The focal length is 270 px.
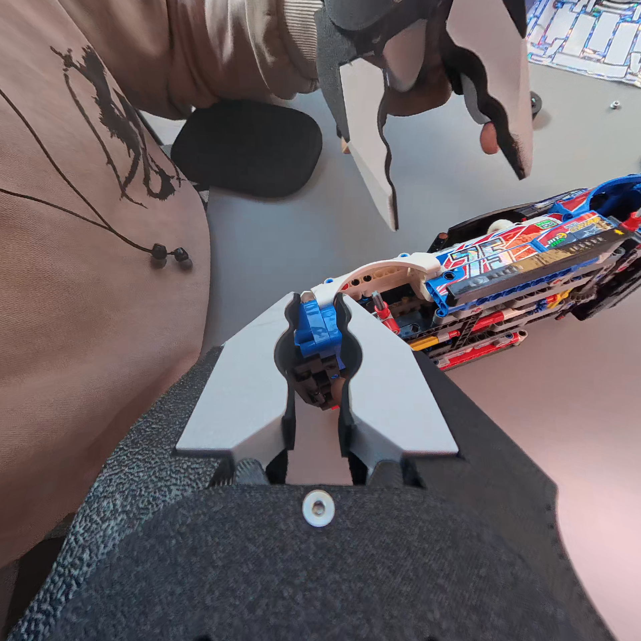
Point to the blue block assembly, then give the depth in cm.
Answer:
(317, 329), 13.9 cm

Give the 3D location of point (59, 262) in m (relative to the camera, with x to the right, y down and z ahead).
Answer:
(-0.176, -0.039, 0.182)

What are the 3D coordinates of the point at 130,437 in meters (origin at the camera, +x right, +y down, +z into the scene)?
(-0.047, 0.029, 0.066)

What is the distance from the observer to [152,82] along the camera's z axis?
301 mm

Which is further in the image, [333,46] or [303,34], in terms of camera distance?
[303,34]

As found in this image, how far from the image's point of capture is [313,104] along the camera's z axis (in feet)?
1.181

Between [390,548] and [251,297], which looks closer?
[390,548]

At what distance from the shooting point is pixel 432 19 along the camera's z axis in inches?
6.30

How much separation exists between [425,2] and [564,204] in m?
0.138

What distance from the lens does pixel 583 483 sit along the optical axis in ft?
0.693

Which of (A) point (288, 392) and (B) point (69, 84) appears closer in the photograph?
(A) point (288, 392)

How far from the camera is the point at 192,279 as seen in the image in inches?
10.53

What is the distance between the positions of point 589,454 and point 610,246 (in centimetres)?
17.8

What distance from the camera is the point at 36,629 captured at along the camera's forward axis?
4.0cm

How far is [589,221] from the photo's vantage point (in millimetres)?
148

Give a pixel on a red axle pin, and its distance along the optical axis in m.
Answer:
(383, 310), 0.152 m

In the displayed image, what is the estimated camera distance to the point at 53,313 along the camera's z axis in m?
0.175

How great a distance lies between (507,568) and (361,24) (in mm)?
233

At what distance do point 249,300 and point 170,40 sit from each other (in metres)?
0.286
